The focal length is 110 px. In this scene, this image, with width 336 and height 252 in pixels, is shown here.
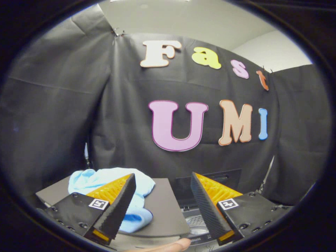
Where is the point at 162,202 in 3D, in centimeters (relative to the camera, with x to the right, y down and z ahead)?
(-1.3, 22.3, 22.8)

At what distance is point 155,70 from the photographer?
0.573m

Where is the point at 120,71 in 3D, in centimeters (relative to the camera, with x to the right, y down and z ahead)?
(-26.4, -35.7, 54.1)

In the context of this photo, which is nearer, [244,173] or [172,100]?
[172,100]

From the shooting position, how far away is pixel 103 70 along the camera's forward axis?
1.565 feet

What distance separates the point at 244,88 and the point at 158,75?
0.620 metres

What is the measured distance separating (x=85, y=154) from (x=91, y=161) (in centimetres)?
5.5

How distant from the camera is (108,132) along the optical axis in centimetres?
52.2

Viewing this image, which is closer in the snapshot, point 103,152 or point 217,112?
point 103,152

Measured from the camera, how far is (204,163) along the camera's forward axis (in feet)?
1.975

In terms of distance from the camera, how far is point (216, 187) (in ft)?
0.306

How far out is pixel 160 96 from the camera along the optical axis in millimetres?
577

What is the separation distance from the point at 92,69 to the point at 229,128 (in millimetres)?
838

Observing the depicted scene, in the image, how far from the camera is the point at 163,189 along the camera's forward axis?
0.304 metres

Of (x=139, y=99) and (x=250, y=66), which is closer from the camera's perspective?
(x=139, y=99)

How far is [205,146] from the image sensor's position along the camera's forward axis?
59.9 centimetres

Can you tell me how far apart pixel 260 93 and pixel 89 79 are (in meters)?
1.205

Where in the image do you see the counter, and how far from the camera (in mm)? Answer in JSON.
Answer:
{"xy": [164, 209], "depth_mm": 197}
